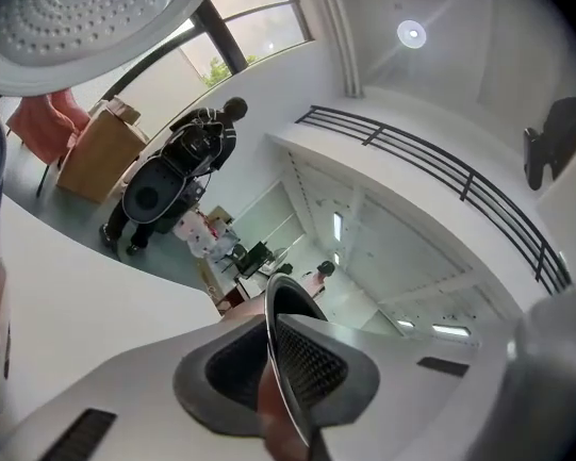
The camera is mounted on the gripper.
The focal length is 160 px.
For the spot at column 327, row 303 and the spot at column 256, row 179, whose distance to the camera is larger? the spot at column 327, row 303
In terms of depth, which comes first from the camera: the spot at column 202, row 226 or the spot at column 138, row 147? the spot at column 138, row 147
I need the actual distance from the spot at column 202, row 226 to the spot at column 327, row 303, not the on-screen one. approximately 5.22m
